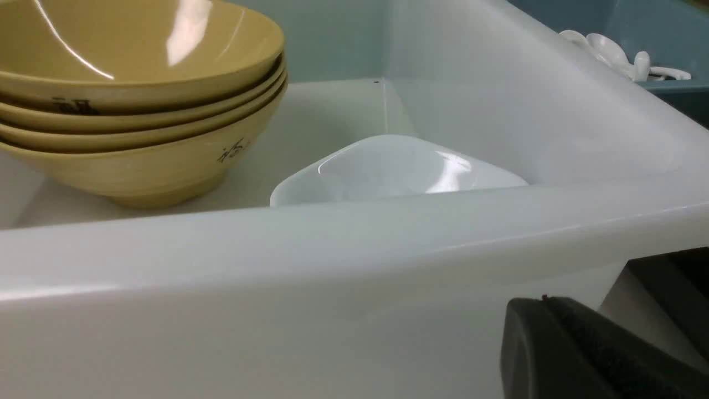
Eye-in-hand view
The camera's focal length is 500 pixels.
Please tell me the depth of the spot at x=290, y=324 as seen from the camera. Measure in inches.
5.5

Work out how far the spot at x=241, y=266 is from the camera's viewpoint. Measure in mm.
130

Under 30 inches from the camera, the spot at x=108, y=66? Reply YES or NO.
YES

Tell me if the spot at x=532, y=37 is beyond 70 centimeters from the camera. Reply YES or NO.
NO

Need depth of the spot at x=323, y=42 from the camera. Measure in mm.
570

